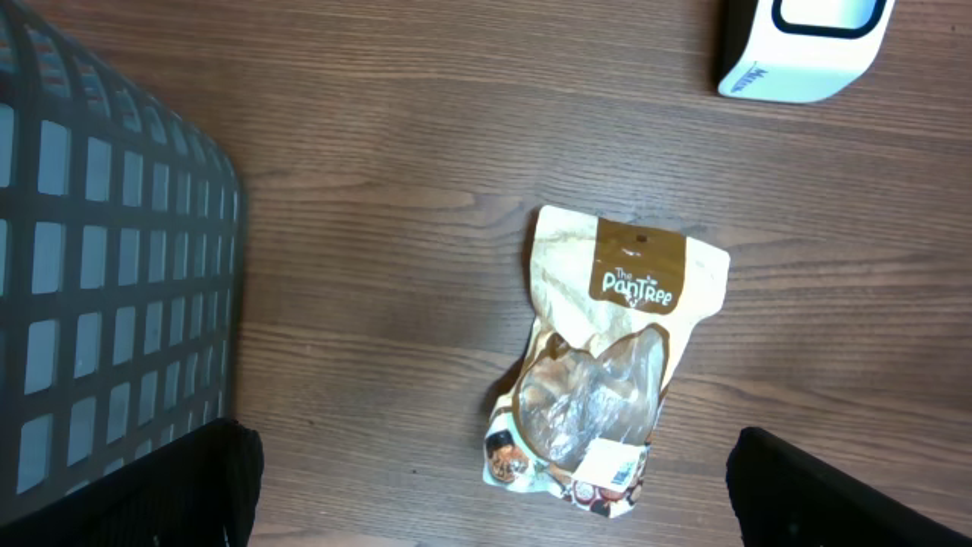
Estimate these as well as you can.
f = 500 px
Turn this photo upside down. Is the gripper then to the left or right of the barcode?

Right

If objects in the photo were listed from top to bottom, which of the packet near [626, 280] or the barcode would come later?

The barcode

